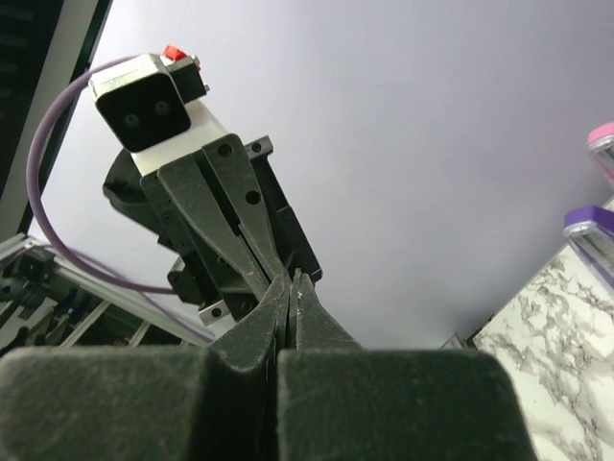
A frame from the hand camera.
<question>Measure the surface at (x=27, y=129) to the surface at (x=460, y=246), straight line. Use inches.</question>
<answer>110.9 in</answer>
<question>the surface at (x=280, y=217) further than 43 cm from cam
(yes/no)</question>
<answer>no</answer>
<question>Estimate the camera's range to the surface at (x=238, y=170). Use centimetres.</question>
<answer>20.9 cm</answer>
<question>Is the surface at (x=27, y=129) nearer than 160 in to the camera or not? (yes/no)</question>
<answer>yes</answer>
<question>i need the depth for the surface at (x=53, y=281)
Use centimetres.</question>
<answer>76.5 cm</answer>
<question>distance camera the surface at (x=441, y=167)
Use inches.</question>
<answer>27.9 in</answer>
